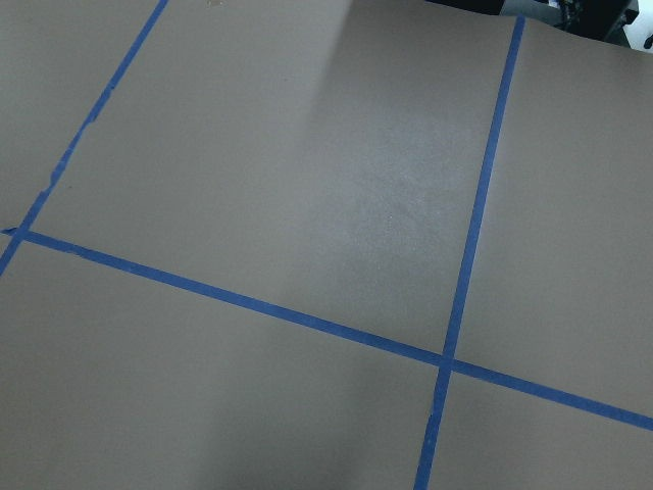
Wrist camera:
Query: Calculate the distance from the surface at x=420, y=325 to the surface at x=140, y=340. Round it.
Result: 9 in
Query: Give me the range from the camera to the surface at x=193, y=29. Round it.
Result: 21 in
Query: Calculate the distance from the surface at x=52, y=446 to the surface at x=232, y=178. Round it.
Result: 11 in
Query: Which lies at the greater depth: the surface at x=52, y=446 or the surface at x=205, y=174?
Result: The surface at x=205, y=174
